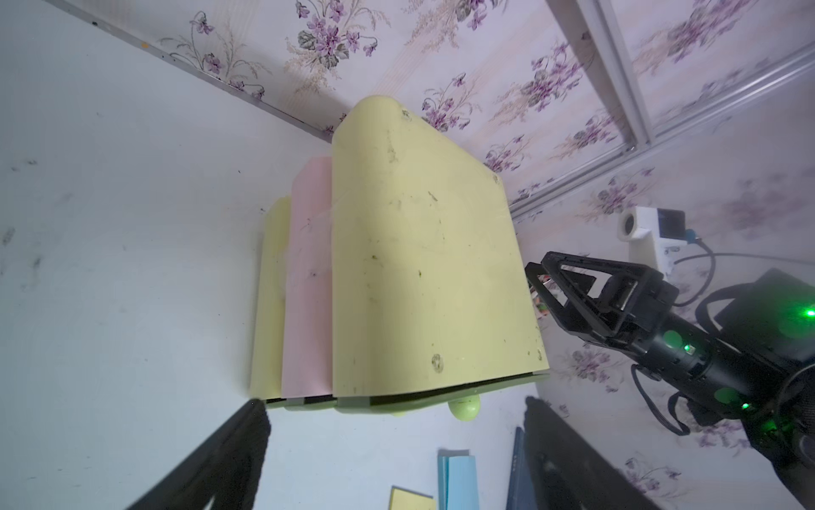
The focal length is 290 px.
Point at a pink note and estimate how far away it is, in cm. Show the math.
Position in the image: (307, 328)
Endpoints: (306, 164), (306, 396)
Apparent size = 396 - 164 = 232 px
True size ≈ 18.0 cm
Distance = focal length × true size / apparent size = 290 × 18.0 / 232 = 22.5 cm
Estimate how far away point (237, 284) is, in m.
0.315
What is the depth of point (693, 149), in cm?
62.3
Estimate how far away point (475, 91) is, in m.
0.504
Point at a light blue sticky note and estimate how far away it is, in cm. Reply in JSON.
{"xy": [462, 482], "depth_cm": 42.3}
